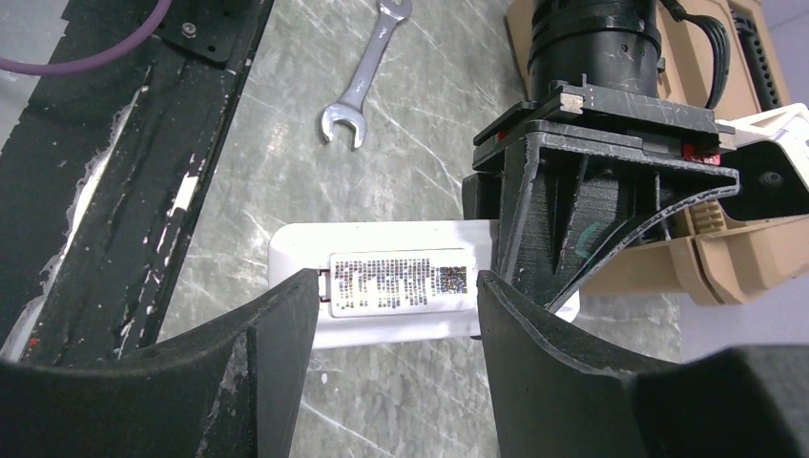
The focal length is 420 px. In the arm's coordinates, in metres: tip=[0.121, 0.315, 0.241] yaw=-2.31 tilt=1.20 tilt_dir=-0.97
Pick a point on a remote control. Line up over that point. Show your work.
Remote control: at (382, 239)
Where the gripper would land: (387, 281)
Gap right in the image ≈ -0.001 m
Gap up in the image ≈ 0.016 m
Image right, in the arm's axes = (cos(yaw), sin(yaw)) = (cos(-2.31), sin(-2.31)) = (-0.674, -0.739)
Image up, in the arm's axes = (-sin(yaw), cos(yaw)) = (0.739, -0.674)
Move = gap right × image right + gap up × image up = -0.001 × (-0.674, -0.739) + 0.016 × (0.739, -0.674) = (0.012, -0.010) m
New position = tip + move = (0.121, 0.315) + (0.012, -0.010) = (0.133, 0.305) m
Length of the move = √(0.012² + (-0.010)²) = 0.016 m
Lined up already (within 0.02 m)? 0.016 < 0.02, so yes
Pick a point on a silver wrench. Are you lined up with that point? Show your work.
Silver wrench: at (367, 77)
Where the gripper would land: (387, 281)
Gap right in the image ≈ 0.083 m (measured parallel to the ground, though from here the point appears left of the landing spot)
Gap up in the image ≈ 0.249 m
Image right, in the arm's axes = (cos(yaw), sin(yaw)) = (cos(-2.31), sin(-2.31)) = (-0.674, -0.739)
Image up, in the arm's axes = (-sin(yaw), cos(yaw)) = (0.739, -0.674)
Move = gap right × image right + gap up × image up = 0.083 × (-0.674, -0.739) + 0.249 × (0.739, -0.674) = (0.128, -0.229) m
New position = tip + move = (0.121, 0.315) + (0.128, -0.229) = (0.249, 0.086) m
Length of the move = √(0.128² + (-0.229)²) = 0.262 m
Lined up (within 0.02 m)? 0.262 ≥ 0.02, so no
